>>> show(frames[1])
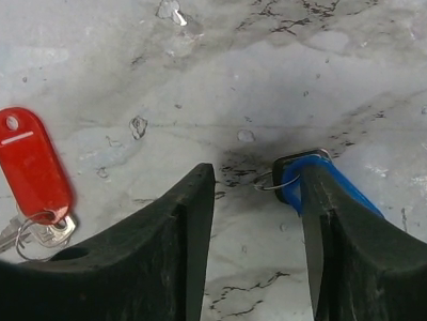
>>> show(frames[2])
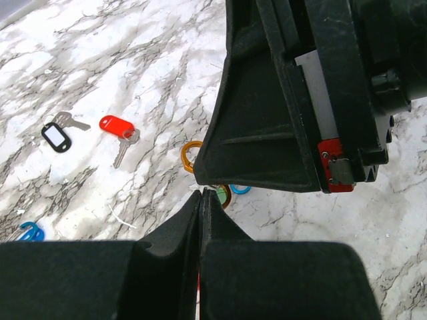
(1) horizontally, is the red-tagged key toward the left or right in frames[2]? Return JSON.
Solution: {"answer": "left"}
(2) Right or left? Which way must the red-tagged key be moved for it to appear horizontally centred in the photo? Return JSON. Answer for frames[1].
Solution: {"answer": "right"}
